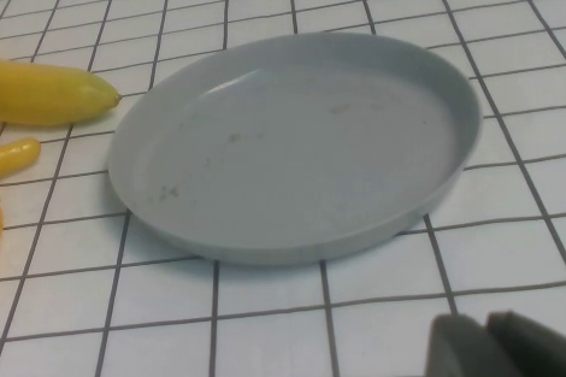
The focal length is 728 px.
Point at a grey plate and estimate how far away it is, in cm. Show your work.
Position in the image: (293, 148)
Edges: (109, 176), (479, 123)
Size in the image = sqrt((479 - 109)**2 + (176 - 123)**2) = 374 px
Real size ~ 18.4 cm
Depth = focal length * real size / size in the image = 728 * 18.4 / 374 = 35.8 cm
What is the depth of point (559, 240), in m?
0.309
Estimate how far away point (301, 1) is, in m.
0.523
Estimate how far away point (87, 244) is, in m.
0.369
